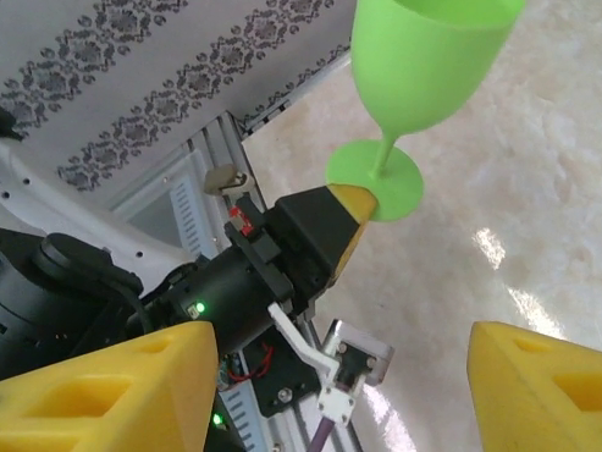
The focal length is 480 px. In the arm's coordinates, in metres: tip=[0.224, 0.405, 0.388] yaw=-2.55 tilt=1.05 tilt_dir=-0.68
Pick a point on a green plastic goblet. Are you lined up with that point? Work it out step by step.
Green plastic goblet: pixel (438, 9)
Where the gripper would land if it went straight down: (551, 414)
Gap right in the image ≈ 0.007 m (measured in the arm's xy plane; from this camera angle, the point appears left of the landing spot)
Gap up in the image ≈ 0.201 m
Image right, in the arm's axes = (cos(yaw), sin(yaw)) = (cos(-2.55), sin(-2.55)) = (-0.830, -0.558)
Image up, in the arm's axes = (-sin(yaw), cos(yaw)) = (0.558, -0.830)
Move = gap right × image right + gap up × image up = 0.007 × (-0.830, -0.558) + 0.201 × (0.558, -0.830) = (0.106, -0.171) m
Target = tip + move = (0.224, 0.405) + (0.106, -0.171) = (0.330, 0.234) m
Length of the move = √(0.106² + (-0.171)²) = 0.201 m
Lined up (within 0.02 m)? 0.201 ≥ 0.02, so no
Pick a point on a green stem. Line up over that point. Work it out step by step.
Green stem: pixel (390, 141)
Where the gripper would land if it went straight down: (551, 414)
Gap right in the image ≈ -0.046 m
Gap up in the image ≈ 0.155 m
Image right, in the arm's axes = (cos(yaw), sin(yaw)) = (cos(-2.55), sin(-2.55)) = (-0.830, -0.558)
Image up, in the arm's axes = (-sin(yaw), cos(yaw)) = (0.558, -0.830)
Move = gap right × image right + gap up × image up = -0.046 × (-0.830, -0.558) + 0.155 × (0.558, -0.830) = (0.125, -0.103) m
Target = tip + move = (0.224, 0.405) + (0.125, -0.103) = (0.349, 0.302) m
Length of the move = √(0.125² + (-0.103)²) = 0.162 m
Lined up before the move (within 0.02 m)? 0.162 ≥ 0.02, so no
